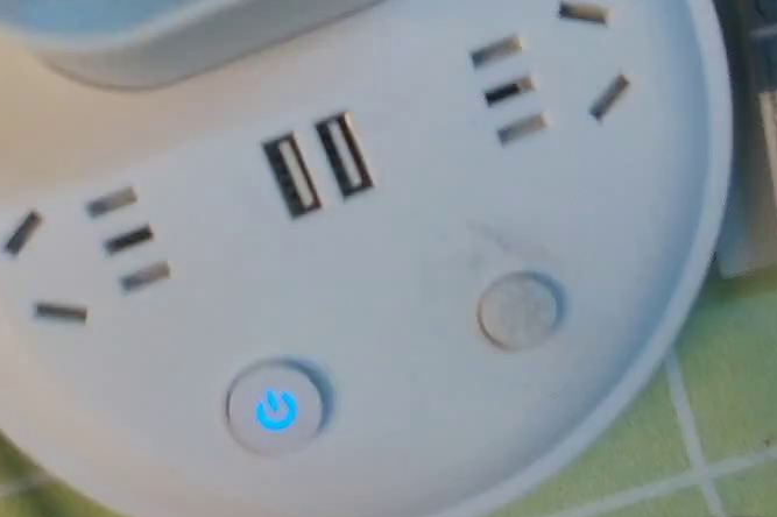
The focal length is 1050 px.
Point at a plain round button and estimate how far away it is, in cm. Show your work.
Location: (520, 311)
Edges: (477, 311), (562, 311)
Size in pixels = 562 - 477 = 85 px
True size: about 1.4 cm
Depth = focal length * true size / size in pixels = 1050 * 1.4 / 85 = 17.3 cm
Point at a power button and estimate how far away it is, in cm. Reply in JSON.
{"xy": [276, 409], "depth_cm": 16.9}
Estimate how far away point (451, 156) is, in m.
0.165
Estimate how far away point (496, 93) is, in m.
0.165
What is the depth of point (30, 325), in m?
0.166
